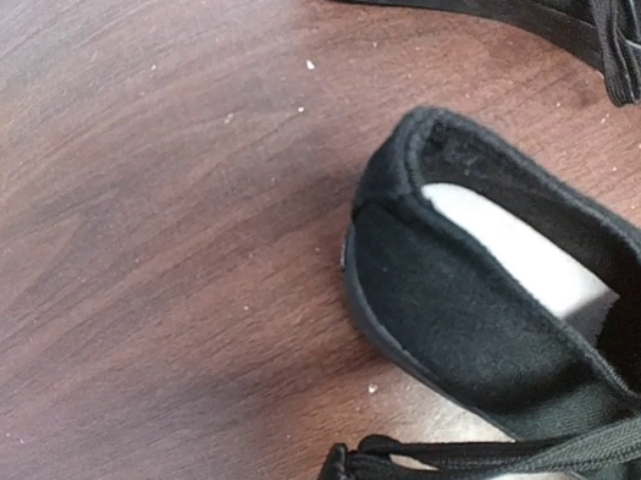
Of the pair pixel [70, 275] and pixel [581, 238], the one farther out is pixel [70, 275].
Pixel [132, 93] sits 16.3 cm from the camera.
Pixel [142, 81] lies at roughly 16.4 cm from the camera.
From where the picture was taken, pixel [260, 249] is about 14.4 cm away.
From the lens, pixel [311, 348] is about 13.6 cm away.
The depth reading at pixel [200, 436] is 13.2 cm.
